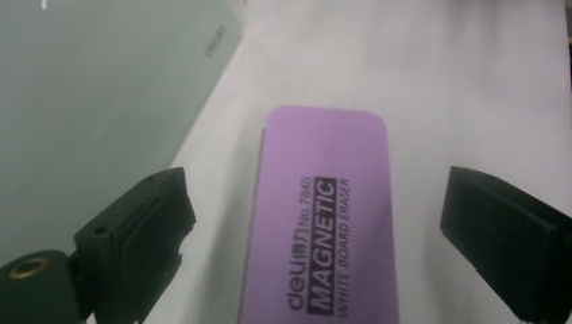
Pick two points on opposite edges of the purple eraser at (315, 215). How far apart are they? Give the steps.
Actual span ≈ 4.9 cm
Endpoints: (254, 215), (390, 215)
Span in pixels = 390 − 254 = 136 px
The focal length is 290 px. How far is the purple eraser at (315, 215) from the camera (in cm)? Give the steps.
Distance = focal length × actual span ÷ span in pixels = 290 × 4.9 ÷ 136 = 10.4 cm
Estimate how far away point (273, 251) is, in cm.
9.9
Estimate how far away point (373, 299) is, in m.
0.094
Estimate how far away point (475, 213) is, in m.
0.080
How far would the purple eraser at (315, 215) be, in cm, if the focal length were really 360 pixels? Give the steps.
Distance = focal length × actual span ÷ span in pixels = 360 × 4.9 ÷ 136 = 13.0 cm
